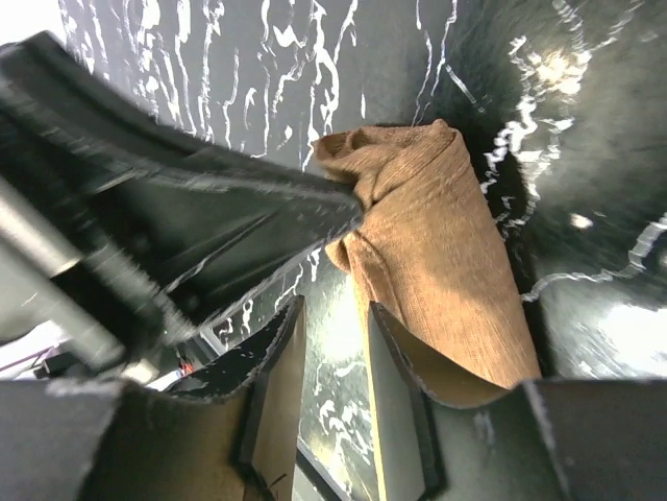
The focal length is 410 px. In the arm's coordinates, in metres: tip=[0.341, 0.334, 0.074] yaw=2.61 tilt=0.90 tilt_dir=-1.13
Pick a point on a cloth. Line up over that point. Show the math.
Cloth: at (424, 256)
Where the gripper would land: (396, 276)
Offset right in the picture ≈ 0.012 m
Offset up in the picture ≈ 0.013 m
Picture right, in the arm's axes = (cos(yaw), sin(yaw)) = (cos(2.61), sin(2.61)) = (-0.862, 0.507)
Picture up, in the arm's axes = (-sin(yaw), cos(yaw)) = (-0.507, -0.862)
Move = offset right × picture right + offset up × picture up = 0.012 × (-0.862, 0.507) + 0.013 × (-0.507, -0.862) = (-0.017, -0.005) m
Goal = tip + move = (0.341, 0.334) + (-0.017, -0.005) = (0.324, 0.329) m
Length of the move = √((-0.017)² + (-0.005)²) = 0.018 m
Lined up before moving (within 0.02 m)? 0.018 < 0.02, so yes
